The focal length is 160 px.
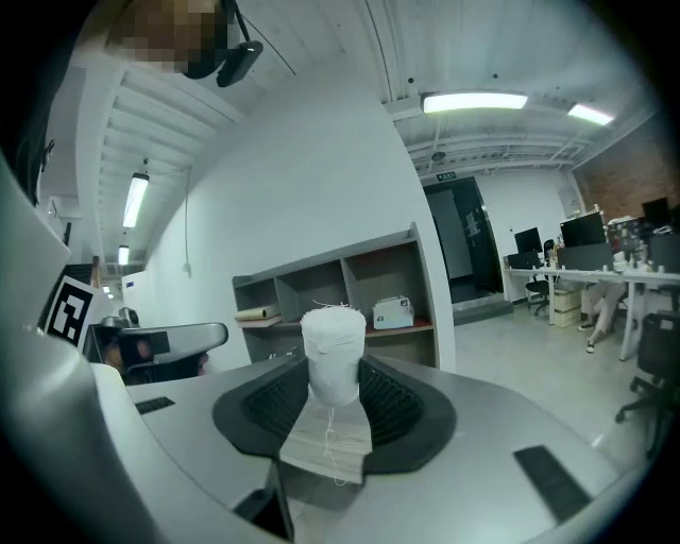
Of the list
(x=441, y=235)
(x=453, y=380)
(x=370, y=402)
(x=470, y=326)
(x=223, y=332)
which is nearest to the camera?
(x=453, y=380)

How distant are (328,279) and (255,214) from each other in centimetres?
60.9

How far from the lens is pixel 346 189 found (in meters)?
0.661

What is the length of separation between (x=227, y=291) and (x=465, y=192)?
14.442ft

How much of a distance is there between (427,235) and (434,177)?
2.882 metres

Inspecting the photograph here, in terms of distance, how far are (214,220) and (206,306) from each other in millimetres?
703

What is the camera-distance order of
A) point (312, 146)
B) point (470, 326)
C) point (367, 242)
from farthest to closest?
point (470, 326) → point (312, 146) → point (367, 242)

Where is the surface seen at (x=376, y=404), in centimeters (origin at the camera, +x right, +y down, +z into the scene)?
(2.4, 7.8, 8.0)

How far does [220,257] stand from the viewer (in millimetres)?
995

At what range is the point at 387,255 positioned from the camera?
611mm

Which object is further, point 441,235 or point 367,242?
point 441,235

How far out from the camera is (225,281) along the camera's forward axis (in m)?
0.976

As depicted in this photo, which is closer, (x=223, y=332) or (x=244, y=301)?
(x=223, y=332)

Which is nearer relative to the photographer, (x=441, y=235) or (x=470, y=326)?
(x=470, y=326)

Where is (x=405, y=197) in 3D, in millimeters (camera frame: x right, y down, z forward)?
(274, -315, 579)

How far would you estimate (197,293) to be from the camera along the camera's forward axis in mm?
1164

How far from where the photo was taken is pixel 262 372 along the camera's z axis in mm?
76

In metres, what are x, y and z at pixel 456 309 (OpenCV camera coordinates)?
(2.344, 0.683, 2.695)

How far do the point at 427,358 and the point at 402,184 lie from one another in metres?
0.725

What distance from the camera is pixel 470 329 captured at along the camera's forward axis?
2.151m

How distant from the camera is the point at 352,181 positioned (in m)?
0.650

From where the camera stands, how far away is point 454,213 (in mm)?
2971

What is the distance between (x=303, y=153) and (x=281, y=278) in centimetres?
67.9
